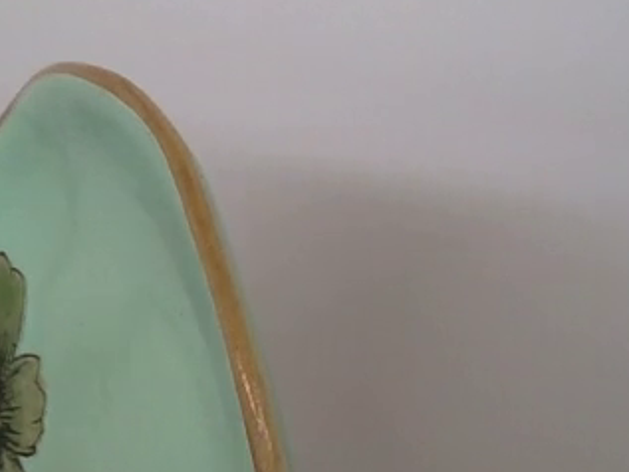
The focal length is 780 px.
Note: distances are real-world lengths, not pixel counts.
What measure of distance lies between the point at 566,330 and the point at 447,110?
0.455 feet

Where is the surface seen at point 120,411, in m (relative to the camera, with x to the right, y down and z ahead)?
(-0.042, 0.038, 0.161)

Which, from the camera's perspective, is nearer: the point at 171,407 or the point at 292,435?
the point at 171,407

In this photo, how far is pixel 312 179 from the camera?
0.403 m

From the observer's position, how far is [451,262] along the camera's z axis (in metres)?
0.412

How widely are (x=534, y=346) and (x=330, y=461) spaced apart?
152 mm

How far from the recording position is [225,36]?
377 millimetres

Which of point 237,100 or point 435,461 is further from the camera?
point 435,461

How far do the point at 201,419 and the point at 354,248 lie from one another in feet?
0.924

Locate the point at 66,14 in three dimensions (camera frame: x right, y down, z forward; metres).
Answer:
(-0.121, -0.107, 0.383)

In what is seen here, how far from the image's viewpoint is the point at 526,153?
0.379 meters

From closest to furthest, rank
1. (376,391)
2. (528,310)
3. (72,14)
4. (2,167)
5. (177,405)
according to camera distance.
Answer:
(177,405)
(2,167)
(72,14)
(528,310)
(376,391)

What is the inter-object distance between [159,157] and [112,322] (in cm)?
5.4

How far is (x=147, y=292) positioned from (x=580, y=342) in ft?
1.065

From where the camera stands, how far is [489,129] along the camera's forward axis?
0.377m

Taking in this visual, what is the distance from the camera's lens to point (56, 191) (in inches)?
6.75

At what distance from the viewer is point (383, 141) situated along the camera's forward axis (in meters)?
0.388

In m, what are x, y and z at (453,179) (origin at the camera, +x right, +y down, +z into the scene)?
(0.068, -0.027, 0.391)

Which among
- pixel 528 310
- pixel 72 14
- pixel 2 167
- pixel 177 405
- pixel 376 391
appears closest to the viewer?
pixel 177 405

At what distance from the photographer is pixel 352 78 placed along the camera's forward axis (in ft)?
1.236

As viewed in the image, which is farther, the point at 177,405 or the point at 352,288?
the point at 352,288

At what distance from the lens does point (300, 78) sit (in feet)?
1.248

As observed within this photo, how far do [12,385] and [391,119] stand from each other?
0.241 metres
